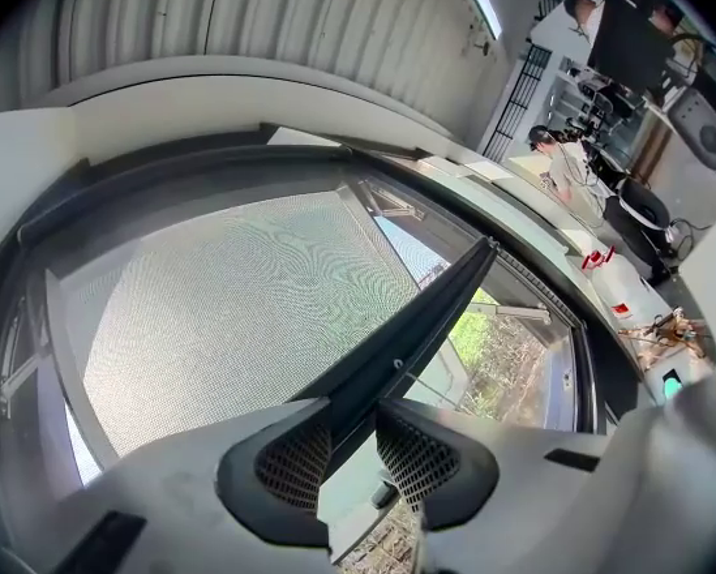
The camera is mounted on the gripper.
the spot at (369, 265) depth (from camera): 22.2 inches
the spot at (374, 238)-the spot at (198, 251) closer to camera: The spot at (198, 251)
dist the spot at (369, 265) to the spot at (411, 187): 9.5 inches
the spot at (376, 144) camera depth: 61.5 inches
